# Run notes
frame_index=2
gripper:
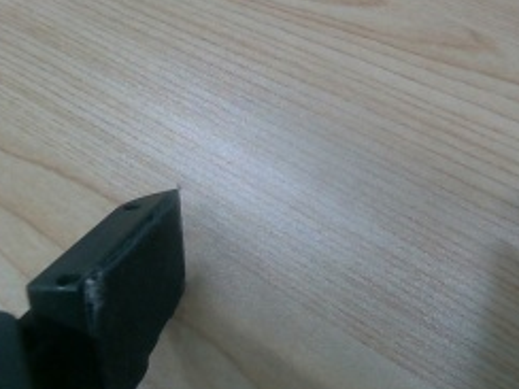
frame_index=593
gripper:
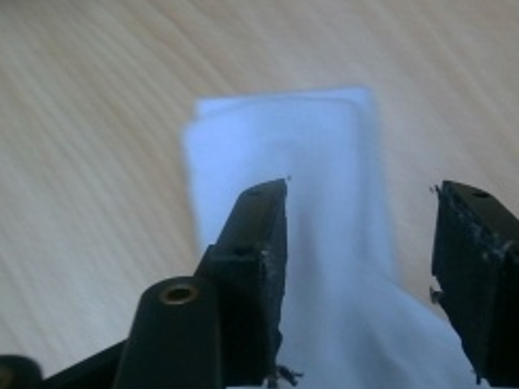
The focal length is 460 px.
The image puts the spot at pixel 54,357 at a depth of 16.8cm.
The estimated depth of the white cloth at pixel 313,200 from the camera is 17.8cm.
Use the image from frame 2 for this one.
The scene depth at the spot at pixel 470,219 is 10.4cm.
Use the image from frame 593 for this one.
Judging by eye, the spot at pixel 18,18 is 22.3cm from the camera.
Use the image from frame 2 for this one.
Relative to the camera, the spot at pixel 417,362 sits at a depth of 9.1cm.
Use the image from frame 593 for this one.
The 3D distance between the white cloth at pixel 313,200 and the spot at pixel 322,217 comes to 0.8cm.
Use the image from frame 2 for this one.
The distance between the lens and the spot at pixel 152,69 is 13.8cm.
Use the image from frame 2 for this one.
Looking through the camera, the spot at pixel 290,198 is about 11.2cm away.
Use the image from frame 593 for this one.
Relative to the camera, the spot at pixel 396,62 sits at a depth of 20.2cm.
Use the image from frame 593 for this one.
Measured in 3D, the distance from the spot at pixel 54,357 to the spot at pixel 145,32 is 13.9cm.
